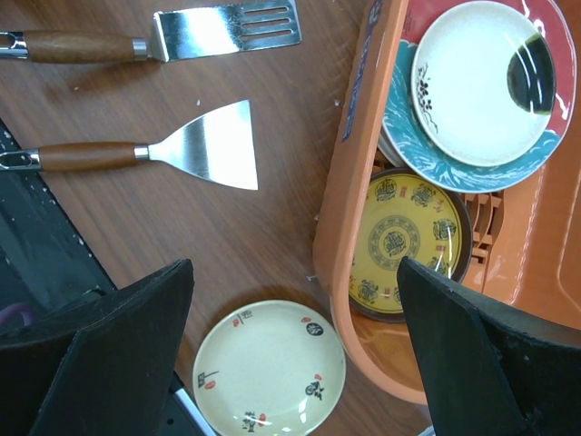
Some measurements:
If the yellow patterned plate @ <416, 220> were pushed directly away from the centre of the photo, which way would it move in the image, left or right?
Right
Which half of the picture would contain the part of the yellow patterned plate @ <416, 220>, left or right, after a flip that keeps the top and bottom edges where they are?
Left
